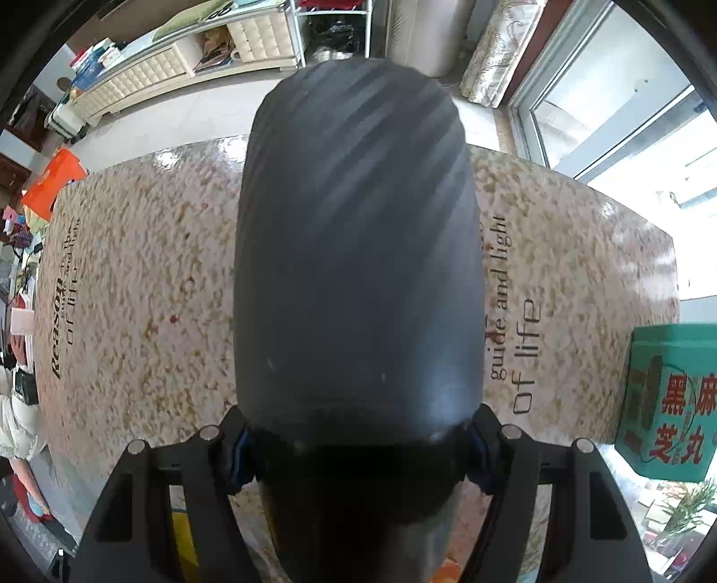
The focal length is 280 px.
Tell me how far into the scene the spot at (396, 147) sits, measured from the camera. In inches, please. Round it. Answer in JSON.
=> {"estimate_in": 3}
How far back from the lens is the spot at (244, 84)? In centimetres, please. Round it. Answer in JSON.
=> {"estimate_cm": 100}
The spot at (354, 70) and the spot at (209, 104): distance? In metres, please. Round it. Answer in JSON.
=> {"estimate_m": 1.54}
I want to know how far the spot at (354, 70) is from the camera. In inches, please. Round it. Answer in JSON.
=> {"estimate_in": 3}
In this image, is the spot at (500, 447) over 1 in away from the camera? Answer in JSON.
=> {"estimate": true}
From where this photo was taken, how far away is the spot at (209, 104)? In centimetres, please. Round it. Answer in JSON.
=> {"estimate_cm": 98}
